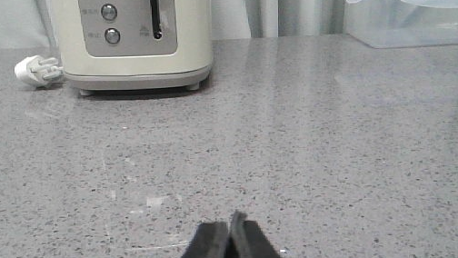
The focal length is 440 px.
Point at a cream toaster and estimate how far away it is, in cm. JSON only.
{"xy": [136, 18], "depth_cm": 39.8}
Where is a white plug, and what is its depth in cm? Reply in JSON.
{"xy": [36, 71], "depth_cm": 45.9}
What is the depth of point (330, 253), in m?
0.226
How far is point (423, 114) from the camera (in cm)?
38.8
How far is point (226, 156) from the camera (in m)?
0.325
